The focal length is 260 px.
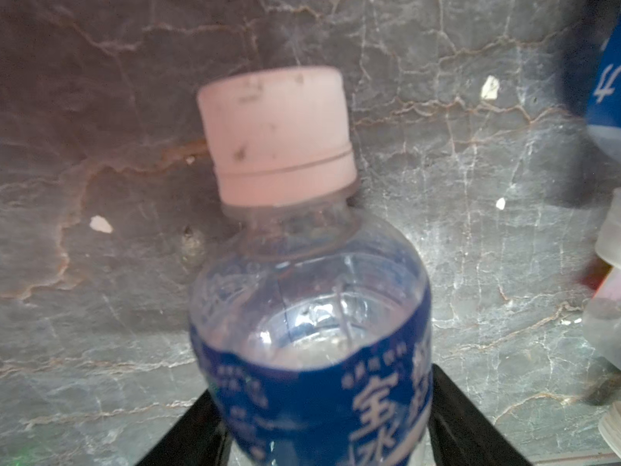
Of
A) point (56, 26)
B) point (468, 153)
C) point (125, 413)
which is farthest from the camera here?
point (125, 413)

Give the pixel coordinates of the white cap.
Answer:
[280,137]

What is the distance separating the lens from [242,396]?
62 millimetres

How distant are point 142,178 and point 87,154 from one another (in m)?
0.02

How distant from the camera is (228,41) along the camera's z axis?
0.259 ft

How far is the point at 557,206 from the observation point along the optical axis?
0.11 metres

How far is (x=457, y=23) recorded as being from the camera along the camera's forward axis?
0.264ft

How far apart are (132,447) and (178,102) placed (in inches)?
6.10

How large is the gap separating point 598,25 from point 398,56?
0.07 metres

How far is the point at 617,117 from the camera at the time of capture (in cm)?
7.0

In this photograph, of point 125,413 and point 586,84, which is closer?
point 586,84

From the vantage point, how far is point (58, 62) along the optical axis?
0.08 meters

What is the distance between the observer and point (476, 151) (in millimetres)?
96

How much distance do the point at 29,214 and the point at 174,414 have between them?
10.0 centimetres

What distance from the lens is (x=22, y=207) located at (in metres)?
0.09

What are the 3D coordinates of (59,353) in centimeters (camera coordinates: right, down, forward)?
(-10.0, 4.5, 11.4)

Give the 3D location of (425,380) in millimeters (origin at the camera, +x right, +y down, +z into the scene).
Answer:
(32, 38, 70)

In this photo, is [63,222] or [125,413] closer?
[63,222]
